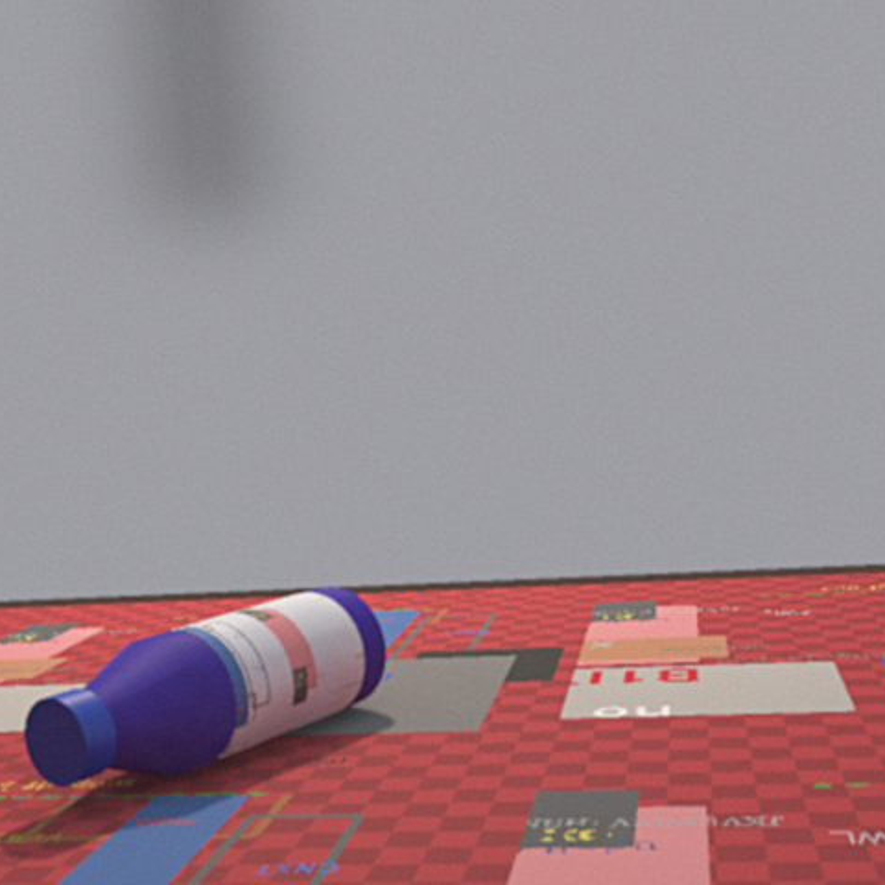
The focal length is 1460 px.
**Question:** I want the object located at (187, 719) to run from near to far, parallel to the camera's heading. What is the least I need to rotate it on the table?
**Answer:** 34 deg.

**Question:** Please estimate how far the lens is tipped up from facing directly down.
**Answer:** 86 deg.

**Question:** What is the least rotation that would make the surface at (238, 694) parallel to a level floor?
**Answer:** 83 deg.

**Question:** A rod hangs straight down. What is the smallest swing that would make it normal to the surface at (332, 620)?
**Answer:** 48 deg.

